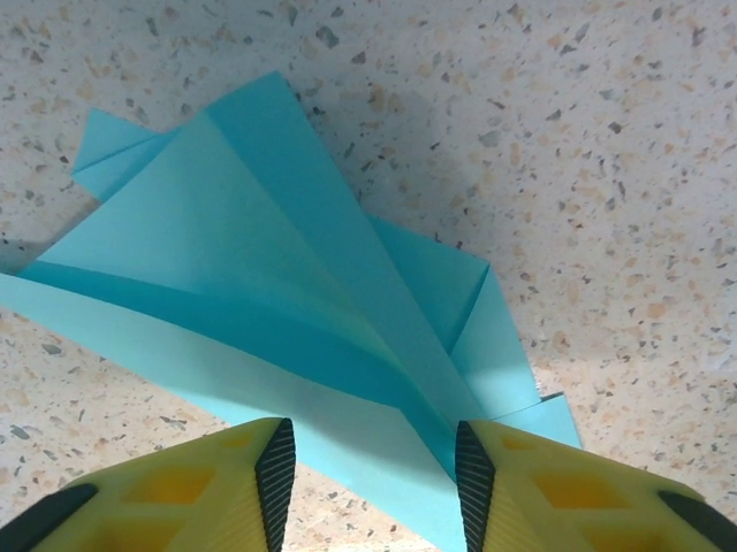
Please report the distance between the lens and the paper plane at <288, 275>. A rough figure will do. 0.10 m
Where along the depth axis is the spot at pixel <20, 81>, counting from the camera? A rough figure will do. 0.09 m
What's the depth to the spot at pixel <563, 442>? A rough figure will do. 0.12 m
Is distance camera to the spot at pixel <431, 41> smaller than 0.2 m? Answer yes or no. Yes
